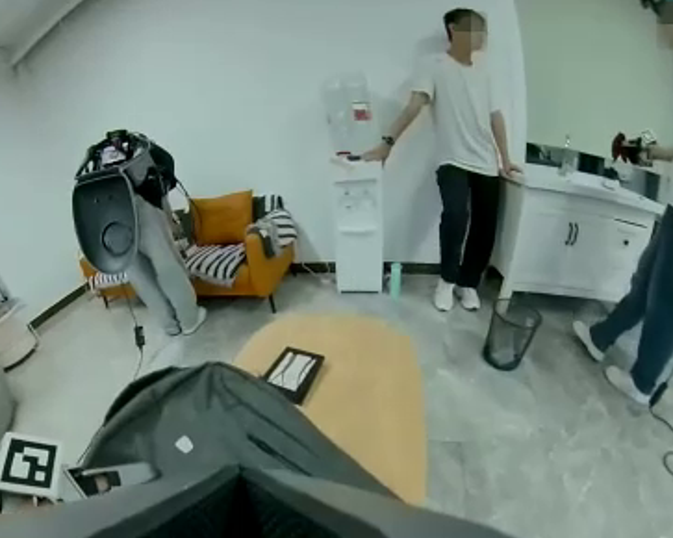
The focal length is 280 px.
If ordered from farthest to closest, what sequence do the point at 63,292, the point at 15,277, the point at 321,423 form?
the point at 63,292, the point at 15,277, the point at 321,423

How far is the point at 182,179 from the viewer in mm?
1913

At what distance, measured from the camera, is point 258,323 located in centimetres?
158.6

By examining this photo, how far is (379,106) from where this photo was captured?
1680 millimetres

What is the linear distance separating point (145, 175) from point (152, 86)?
106.8 centimetres

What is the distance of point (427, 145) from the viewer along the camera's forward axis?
173.9 centimetres

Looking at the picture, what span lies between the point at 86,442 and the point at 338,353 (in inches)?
47.09

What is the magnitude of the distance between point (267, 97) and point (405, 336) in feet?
5.46

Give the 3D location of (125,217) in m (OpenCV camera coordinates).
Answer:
(-0.912, -0.280, 1.041)

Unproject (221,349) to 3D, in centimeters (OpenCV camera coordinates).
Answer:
(-60.6, 42.4, 136.8)

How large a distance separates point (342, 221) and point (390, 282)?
0.47 meters

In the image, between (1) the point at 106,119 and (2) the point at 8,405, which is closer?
(2) the point at 8,405

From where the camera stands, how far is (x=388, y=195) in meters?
1.88

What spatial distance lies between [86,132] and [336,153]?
2080mm

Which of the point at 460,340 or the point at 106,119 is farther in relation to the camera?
the point at 106,119

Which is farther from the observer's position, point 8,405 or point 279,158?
point 279,158

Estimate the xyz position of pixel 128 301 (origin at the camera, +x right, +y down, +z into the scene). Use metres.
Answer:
(-1.731, 0.205, 1.938)

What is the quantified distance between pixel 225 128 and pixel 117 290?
144.9 cm

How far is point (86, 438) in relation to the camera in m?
0.76

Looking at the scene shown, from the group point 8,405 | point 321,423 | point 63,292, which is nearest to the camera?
point 321,423

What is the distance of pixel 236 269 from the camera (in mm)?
1541

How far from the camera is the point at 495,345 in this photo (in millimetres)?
1238

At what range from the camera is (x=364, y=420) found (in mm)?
533
